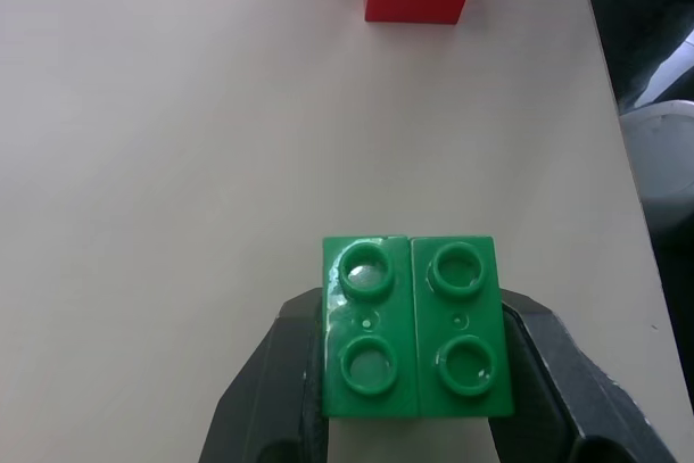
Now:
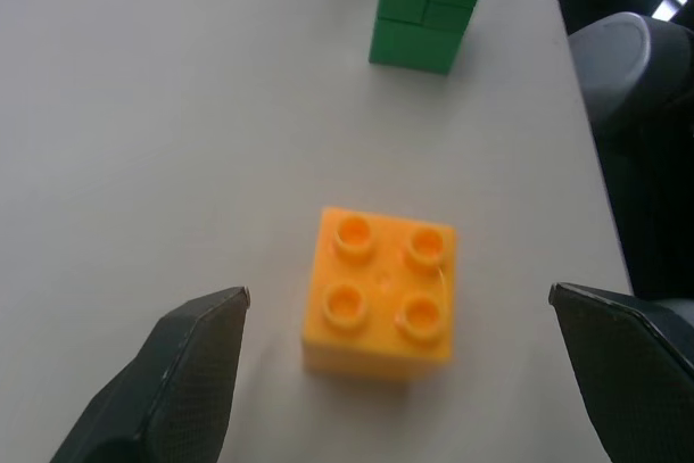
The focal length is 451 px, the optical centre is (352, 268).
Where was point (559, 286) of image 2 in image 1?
on the gripper
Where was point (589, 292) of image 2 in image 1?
on the gripper
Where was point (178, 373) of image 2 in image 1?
on the gripper
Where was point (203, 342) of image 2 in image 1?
on the gripper
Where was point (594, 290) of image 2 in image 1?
on the gripper
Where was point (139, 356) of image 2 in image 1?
on the gripper
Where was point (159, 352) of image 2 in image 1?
on the gripper
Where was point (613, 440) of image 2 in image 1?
on the gripper
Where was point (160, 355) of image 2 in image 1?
on the gripper
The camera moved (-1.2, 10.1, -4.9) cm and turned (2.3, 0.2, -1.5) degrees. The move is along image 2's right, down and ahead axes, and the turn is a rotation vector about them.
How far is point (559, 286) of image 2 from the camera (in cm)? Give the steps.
Same point in image 1: it moves with the camera, so can't triangulate
Estimated depth ≈ 9.9 cm
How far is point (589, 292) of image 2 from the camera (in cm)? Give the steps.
Same point in image 1: it moves with the camera, so can't triangulate
Estimated depth ≈ 8.9 cm
